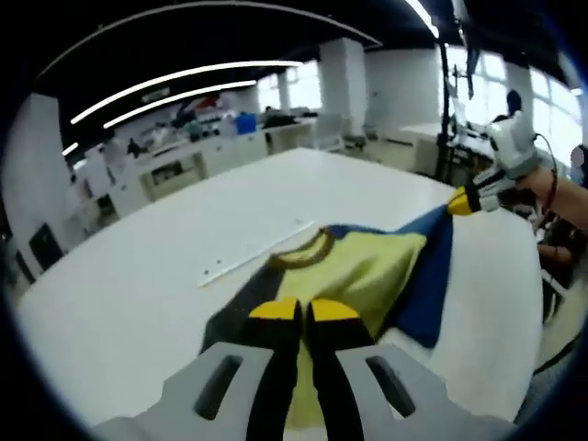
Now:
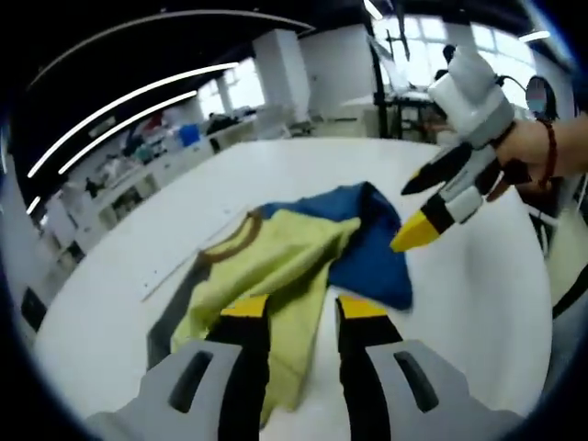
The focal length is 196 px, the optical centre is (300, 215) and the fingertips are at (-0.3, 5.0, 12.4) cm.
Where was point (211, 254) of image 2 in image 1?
[285, 261]
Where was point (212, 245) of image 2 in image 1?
[285, 251]
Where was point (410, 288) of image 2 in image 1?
[438, 329]
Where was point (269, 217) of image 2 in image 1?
[341, 237]
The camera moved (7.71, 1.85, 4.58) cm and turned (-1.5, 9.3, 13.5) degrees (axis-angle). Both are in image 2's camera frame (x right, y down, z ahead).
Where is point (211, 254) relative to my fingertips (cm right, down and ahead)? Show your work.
Match in image 1: (285, 261)
Lens distortion: too large to triangulate
Depth by eye ≈ 27.8 cm
Right of the camera ≈ -13.9 cm
Down from the camera ≈ 6.1 cm
From the fingertips = (right, down, depth) - fingertips = (-13.9, 6.1, 27.8) - (-0.3, 5.0, 12.4) = (-13.6, 1.1, 15.4) cm
Would closing now pinch that exact spot? no
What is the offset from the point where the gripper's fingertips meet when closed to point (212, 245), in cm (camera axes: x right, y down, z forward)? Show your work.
Match in image 1: (285, 251)
Lens distortion: too large to triangulate
Depth by eye ≈ 30.8 cm
Right of the camera ≈ -15.1 cm
Down from the camera ≈ 5.1 cm
From the fingertips = (right, down, depth) - fingertips = (-15.1, 5.1, 30.8) - (-0.3, 5.0, 12.4) = (-14.8, 0.1, 18.4) cm
Would closing now pinch that exact spot? no
